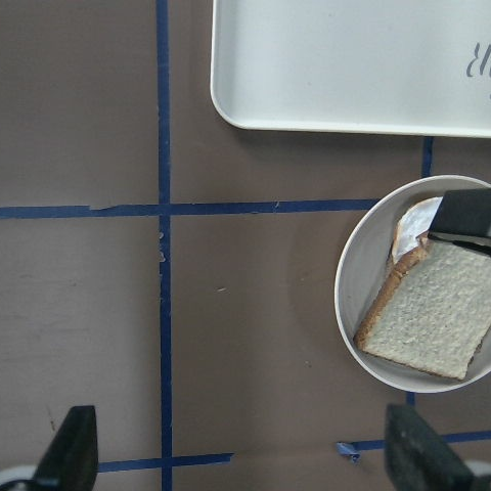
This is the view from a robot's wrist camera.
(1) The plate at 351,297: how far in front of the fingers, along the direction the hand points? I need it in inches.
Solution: about 11.1 inches
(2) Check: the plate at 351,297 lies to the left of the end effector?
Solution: no
